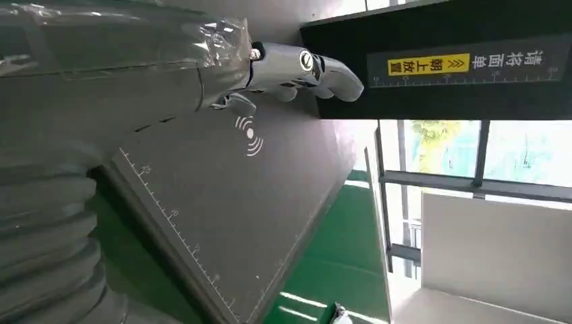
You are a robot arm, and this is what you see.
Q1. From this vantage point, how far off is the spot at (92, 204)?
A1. 18.7 centimeters

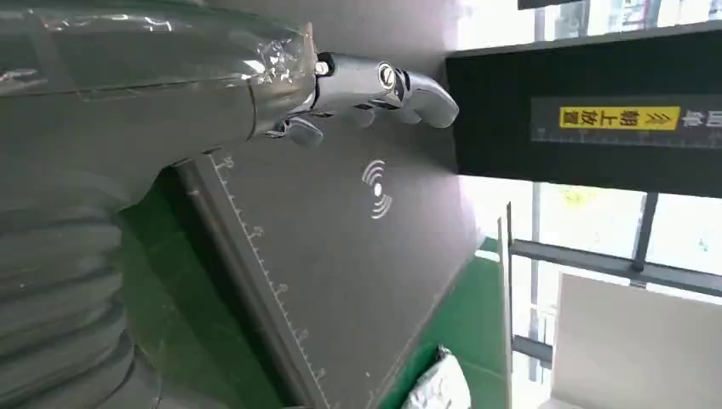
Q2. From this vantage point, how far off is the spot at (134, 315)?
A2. 17.1 centimeters

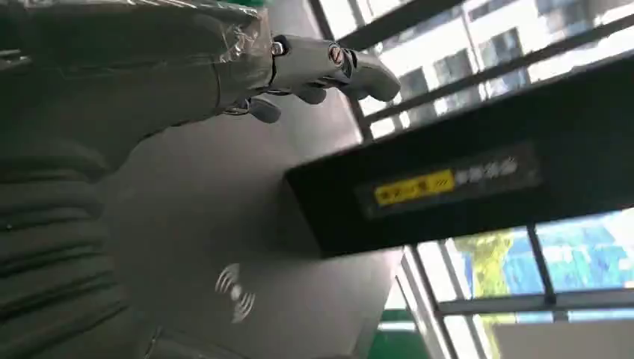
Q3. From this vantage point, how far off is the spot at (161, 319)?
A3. 21.4 centimeters

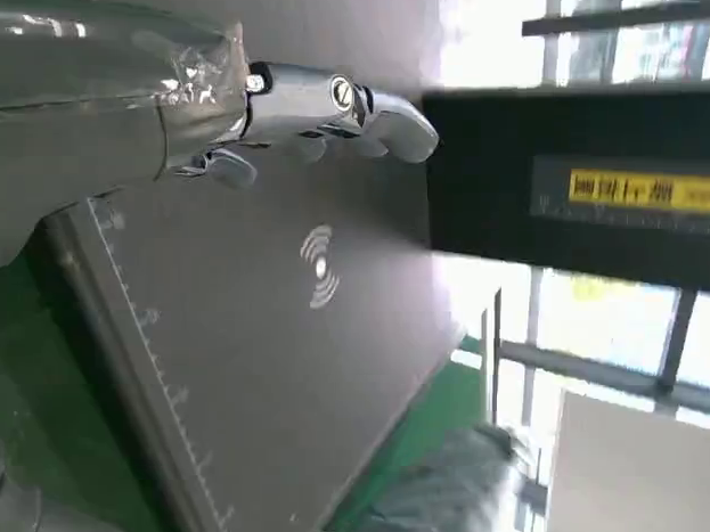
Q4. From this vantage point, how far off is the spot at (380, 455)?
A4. 39.9 centimeters

